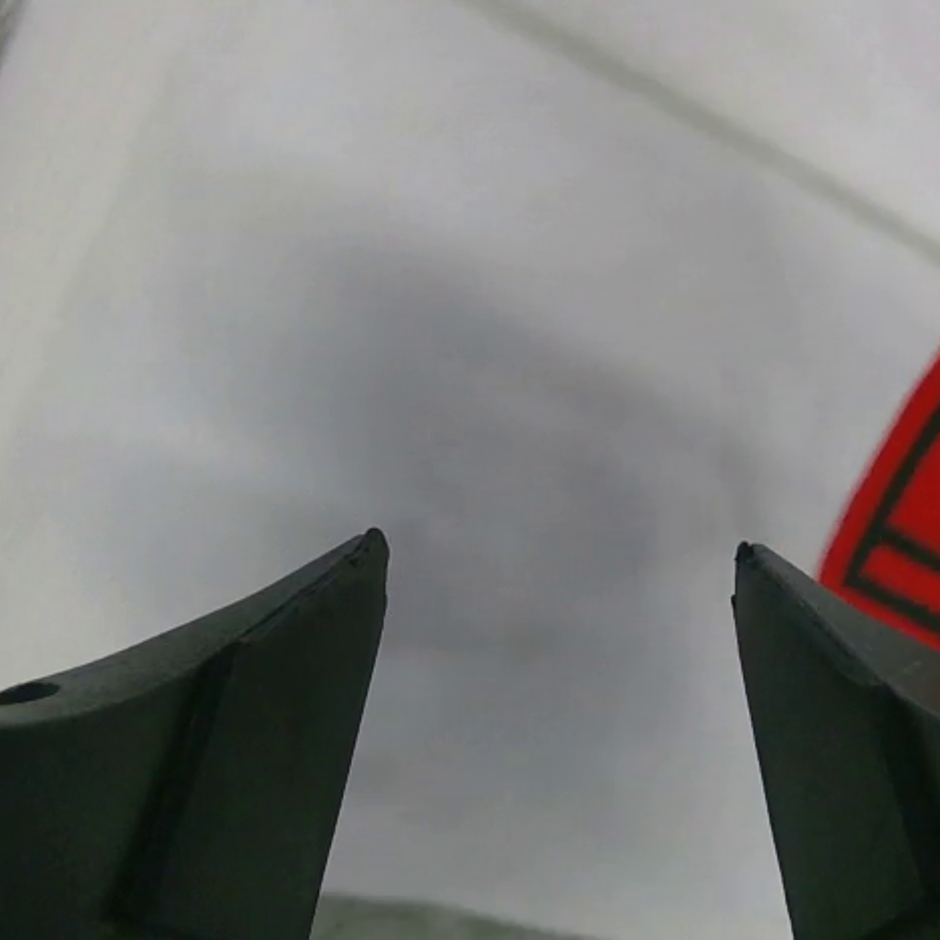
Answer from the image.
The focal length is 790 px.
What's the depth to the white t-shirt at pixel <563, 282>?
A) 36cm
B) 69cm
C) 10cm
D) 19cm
D
